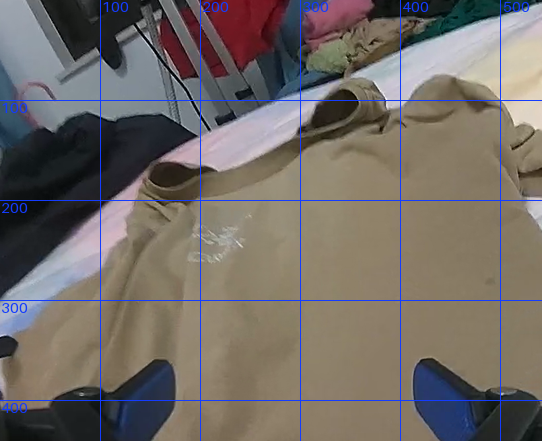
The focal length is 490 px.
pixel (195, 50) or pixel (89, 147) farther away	pixel (195, 50)
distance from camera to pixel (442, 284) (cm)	24.4
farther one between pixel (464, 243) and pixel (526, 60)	pixel (526, 60)
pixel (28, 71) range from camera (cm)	182.6
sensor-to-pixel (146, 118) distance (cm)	70.9
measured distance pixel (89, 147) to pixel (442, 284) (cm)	52.4
